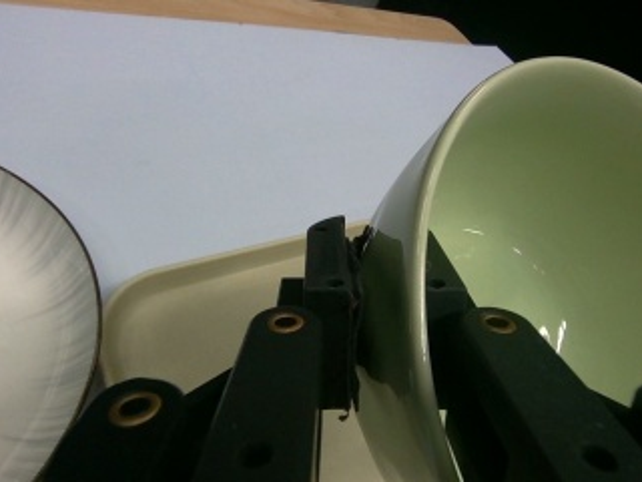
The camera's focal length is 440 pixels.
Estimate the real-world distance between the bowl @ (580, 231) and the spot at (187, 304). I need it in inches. 7.0 inches
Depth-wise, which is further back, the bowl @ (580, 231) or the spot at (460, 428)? the bowl @ (580, 231)
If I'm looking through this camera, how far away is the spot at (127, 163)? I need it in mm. 256 millimeters
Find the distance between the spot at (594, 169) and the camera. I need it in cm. 16.0 centimeters
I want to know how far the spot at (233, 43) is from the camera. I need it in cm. 37.4 centimeters
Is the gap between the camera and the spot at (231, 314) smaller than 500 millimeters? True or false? true
